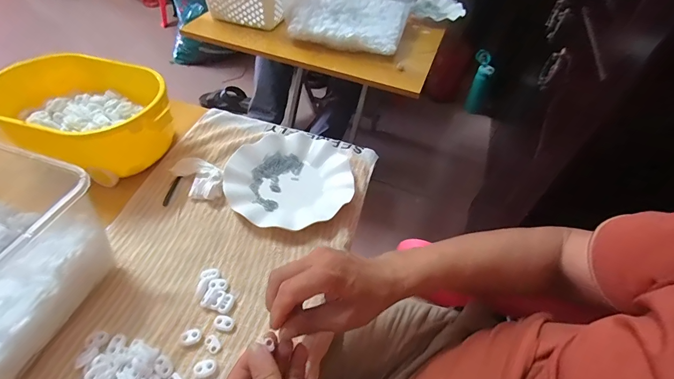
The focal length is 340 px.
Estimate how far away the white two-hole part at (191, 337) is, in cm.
36.3
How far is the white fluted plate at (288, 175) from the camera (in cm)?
50.9
